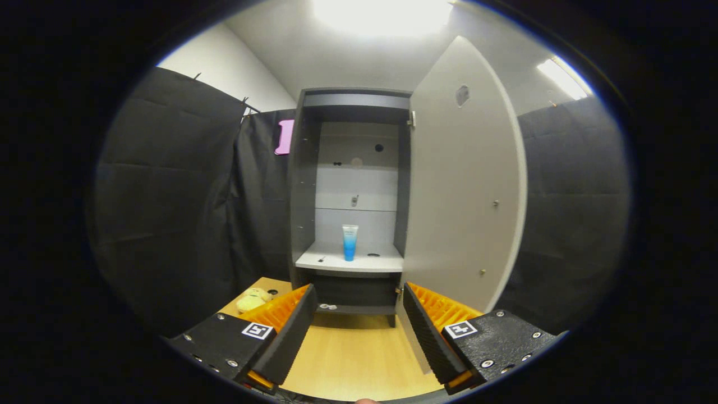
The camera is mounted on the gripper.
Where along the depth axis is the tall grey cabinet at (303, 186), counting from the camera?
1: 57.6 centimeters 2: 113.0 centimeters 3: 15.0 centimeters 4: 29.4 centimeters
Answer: 1
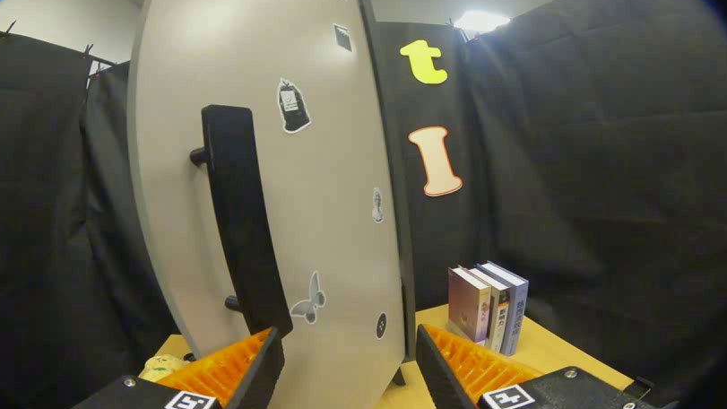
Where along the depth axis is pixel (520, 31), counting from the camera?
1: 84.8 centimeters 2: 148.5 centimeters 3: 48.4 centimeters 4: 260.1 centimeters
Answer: 1
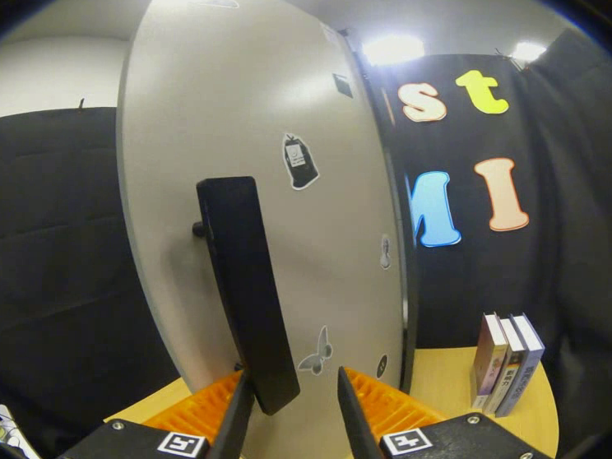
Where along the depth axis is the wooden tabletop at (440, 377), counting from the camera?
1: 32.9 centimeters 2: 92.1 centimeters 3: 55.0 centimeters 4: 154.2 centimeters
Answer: 3
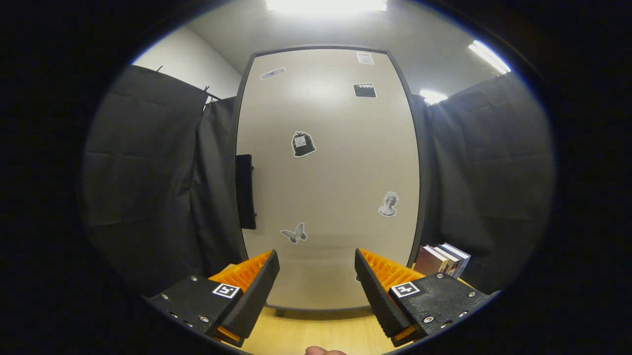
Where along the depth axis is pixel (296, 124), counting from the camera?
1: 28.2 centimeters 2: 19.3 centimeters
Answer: 1
